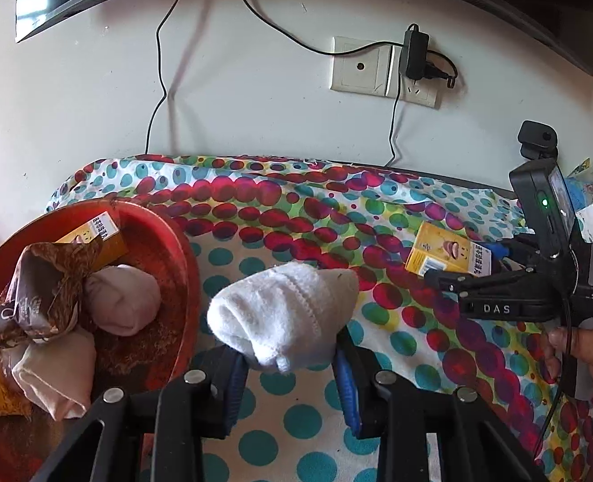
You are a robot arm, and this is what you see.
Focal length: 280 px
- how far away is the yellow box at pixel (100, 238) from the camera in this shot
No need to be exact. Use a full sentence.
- The yellow box at pixel (100, 238) has a depth from the camera of 0.20 m.
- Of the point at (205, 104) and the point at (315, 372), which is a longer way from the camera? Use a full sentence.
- Comparing the point at (205, 104) with the point at (315, 372), the object at greater depth is the point at (205, 104).
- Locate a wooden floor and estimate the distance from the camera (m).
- No wooden floor in view, so I can't say.
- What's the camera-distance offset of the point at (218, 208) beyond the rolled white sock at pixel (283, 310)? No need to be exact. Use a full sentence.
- The front-to-back separation from the rolled white sock at pixel (283, 310) back to the point at (218, 208) is 0.23 m.
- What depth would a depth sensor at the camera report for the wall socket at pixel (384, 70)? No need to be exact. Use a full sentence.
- From where the picture was taken, the wall socket at pixel (384, 70) is about 0.33 m away.
